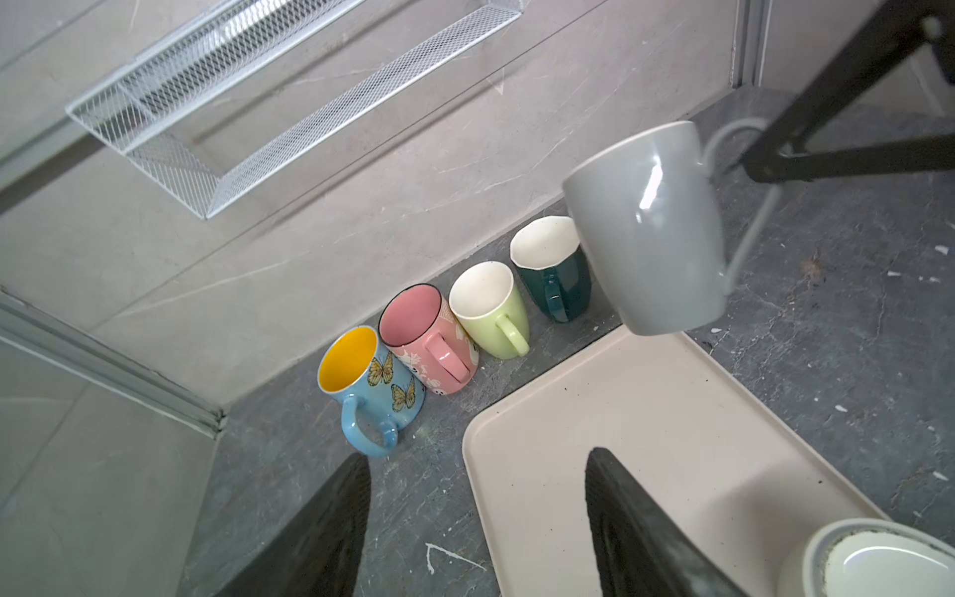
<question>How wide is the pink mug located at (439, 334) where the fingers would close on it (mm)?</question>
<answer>~77 millimetres</answer>
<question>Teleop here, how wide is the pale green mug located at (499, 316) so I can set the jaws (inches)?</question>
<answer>~3 inches</answer>
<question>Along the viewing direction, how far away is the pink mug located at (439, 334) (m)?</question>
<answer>~0.37 metres</answer>
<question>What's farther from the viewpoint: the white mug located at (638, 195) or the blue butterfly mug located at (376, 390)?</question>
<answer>The blue butterfly mug</answer>
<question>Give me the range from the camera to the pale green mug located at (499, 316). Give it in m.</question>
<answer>~0.37 metres</answer>
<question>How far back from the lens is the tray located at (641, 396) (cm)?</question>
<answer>~34 centimetres</answer>
